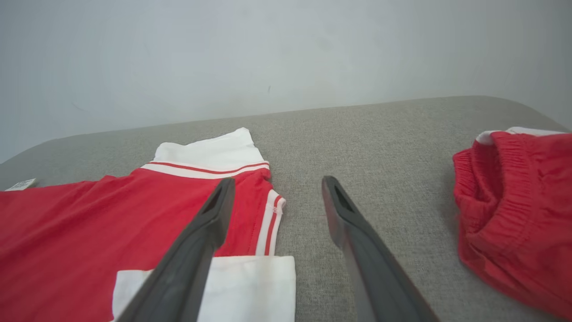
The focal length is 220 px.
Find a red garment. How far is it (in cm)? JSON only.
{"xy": [513, 173], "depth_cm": 11.9}
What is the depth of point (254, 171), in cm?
20.4
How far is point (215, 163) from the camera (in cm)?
23.3
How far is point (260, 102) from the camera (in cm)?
44.6
